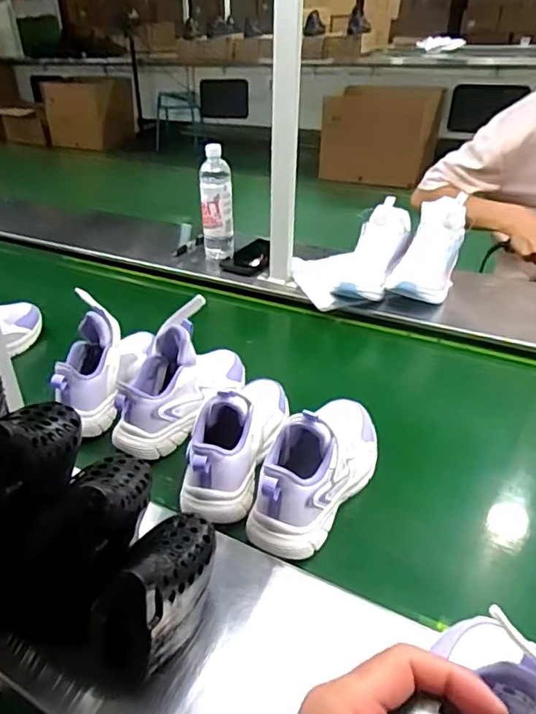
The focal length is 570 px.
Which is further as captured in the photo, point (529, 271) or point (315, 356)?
point (529, 271)

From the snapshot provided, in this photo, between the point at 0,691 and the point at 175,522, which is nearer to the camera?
the point at 175,522

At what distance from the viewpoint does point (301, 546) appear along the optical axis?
584mm

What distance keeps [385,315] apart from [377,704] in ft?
2.865

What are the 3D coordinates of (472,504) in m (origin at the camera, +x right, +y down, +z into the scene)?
(0.230, 0.170, 0.658)

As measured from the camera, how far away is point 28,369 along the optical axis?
1.036 m

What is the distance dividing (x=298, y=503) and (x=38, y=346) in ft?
2.259

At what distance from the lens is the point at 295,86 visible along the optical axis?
0.956 m

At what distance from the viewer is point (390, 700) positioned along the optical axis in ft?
0.805

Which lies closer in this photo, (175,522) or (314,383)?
(175,522)

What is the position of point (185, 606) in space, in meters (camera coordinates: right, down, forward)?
(-0.070, 0.210, 0.453)

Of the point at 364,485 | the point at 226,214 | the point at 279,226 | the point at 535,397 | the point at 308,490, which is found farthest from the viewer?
the point at 226,214

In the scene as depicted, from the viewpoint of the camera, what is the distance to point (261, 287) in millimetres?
1160

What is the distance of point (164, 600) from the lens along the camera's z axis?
0.422m

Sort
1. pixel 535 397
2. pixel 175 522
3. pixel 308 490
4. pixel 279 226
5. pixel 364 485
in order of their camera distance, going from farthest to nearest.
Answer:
pixel 279 226 → pixel 535 397 → pixel 364 485 → pixel 308 490 → pixel 175 522

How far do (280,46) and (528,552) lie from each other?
0.810 m

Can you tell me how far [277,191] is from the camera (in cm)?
104.7

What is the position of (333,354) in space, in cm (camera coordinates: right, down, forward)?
(11.9, -0.1, 107.8)

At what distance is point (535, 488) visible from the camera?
0.690 meters

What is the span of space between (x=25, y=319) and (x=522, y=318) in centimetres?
104.1

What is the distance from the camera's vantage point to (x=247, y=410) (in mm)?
650

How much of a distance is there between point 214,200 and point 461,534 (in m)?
0.800

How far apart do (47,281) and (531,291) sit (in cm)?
101.7
